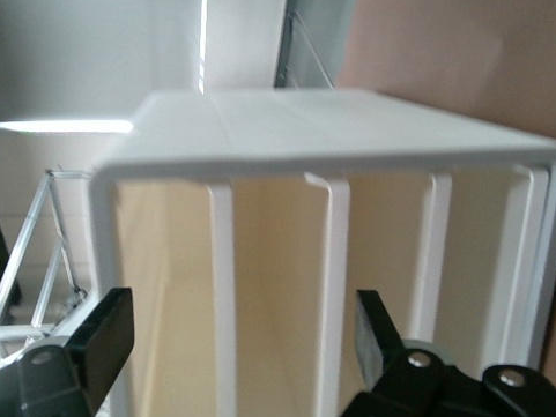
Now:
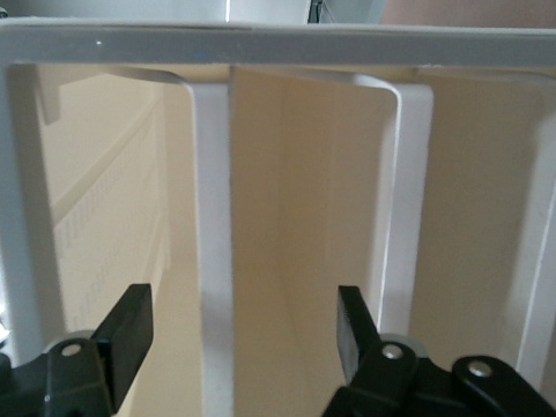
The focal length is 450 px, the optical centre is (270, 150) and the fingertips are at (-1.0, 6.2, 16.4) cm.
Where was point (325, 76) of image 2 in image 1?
[287, 176]
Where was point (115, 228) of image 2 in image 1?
[143, 259]
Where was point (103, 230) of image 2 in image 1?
[139, 263]
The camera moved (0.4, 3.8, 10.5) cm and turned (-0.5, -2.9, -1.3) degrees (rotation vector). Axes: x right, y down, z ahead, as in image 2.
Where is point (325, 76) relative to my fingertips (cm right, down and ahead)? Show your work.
In image 1: (287, 176)
Lens distortion: small
With the camera's turn undone = (287, 176) rotated by (0.5, 2.9, 1.3) degrees = (309, 173)
Shift in y = 173 - 76 = 97 px
Pixels from centre = 173 - 150 = 23 px
Depth = (focal length · move down - pixels from centre · move ahead) / shift = (450 · 3.8 - 23 · 10.5) / 97 = (1710 - 241.5) / 97 = 1468.5 / 97 = 15.1 cm
Right of the camera = (x - centre x) · depth / focal length = (325 - 270) · 15.1 / 450 = 1.8 cm
Down from the camera = (y - centre y) · depth / focal length = (76 - 150) · 15.1 / 450 = -2.5 cm
From the fingertips = (right, down, depth) - fingertips = (1.8, -2.5, 15.1) - (-1.0, 6.2, 16.4) = (2.8, -8.7, -1.3) cm
Between the fingers? no
